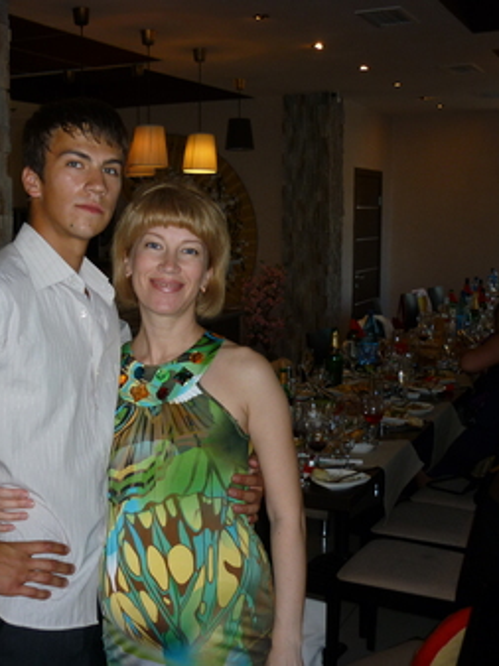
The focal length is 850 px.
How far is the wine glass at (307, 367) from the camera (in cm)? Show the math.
Endpoints: (311, 350), (303, 382)
Real size ≈ 17.3 cm
Size in the image = sqrt((311 - 303)^2 + (382 - 350)^2) = 33 px
Depth = focal length * real size / size in the image = 850 * 17.3 / 33 = 445.6 cm
